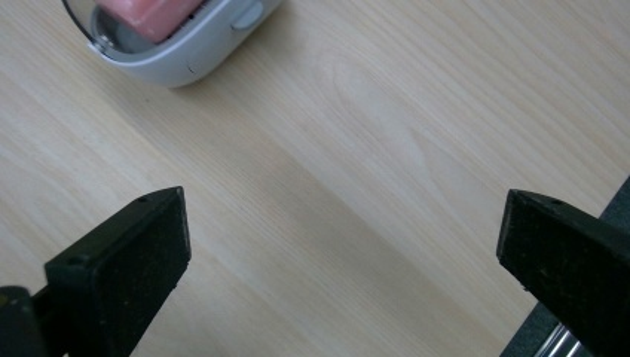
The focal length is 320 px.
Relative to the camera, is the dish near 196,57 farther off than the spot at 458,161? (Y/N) N
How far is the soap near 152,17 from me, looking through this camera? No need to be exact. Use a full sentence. The soap near 152,17 lies at roughly 6 inches from the camera.
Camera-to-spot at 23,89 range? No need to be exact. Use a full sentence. Along the camera's viewing axis, the spot at 23,89 is 8 inches out.
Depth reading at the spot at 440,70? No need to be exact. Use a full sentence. The estimated depth of the spot at 440,70 from the camera is 9 inches.
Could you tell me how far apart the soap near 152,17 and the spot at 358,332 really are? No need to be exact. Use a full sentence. The direct distance between the soap near 152,17 and the spot at 358,332 works out to 9 inches.
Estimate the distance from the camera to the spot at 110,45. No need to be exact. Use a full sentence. In this image, the depth of the spot at 110,45 is roughly 7 inches.
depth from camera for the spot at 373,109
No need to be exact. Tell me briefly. The depth of the spot at 373,109 is 9 inches.
